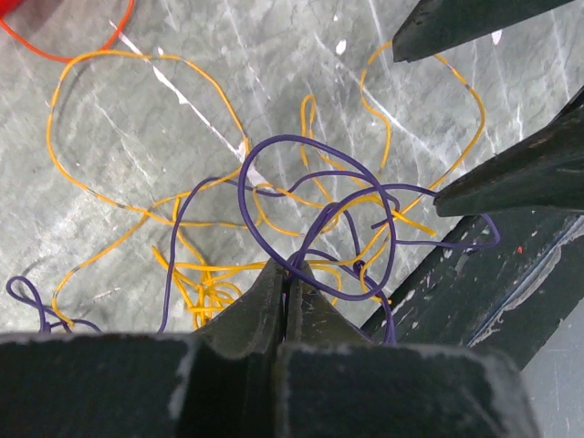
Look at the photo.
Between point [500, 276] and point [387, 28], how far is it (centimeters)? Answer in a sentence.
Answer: The distance separating point [387, 28] and point [500, 276] is roughly 18.2 cm.
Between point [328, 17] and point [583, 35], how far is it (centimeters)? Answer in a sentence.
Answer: The distance separating point [583, 35] and point [328, 17] is roughly 18.6 cm.
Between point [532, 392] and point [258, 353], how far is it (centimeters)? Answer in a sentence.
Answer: The distance separating point [258, 353] and point [532, 392] is roughly 31.5 cm.
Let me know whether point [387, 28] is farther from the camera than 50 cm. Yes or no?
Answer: No.
